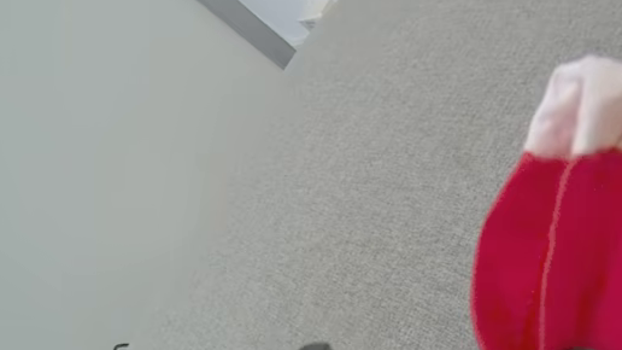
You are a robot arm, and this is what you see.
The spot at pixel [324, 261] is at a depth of 13.5 inches.
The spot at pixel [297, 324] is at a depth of 13.0 inches.
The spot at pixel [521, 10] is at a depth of 13.2 inches.
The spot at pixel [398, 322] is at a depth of 10.2 inches.
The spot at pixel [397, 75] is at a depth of 16.0 inches.
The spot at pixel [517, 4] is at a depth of 13.4 inches.
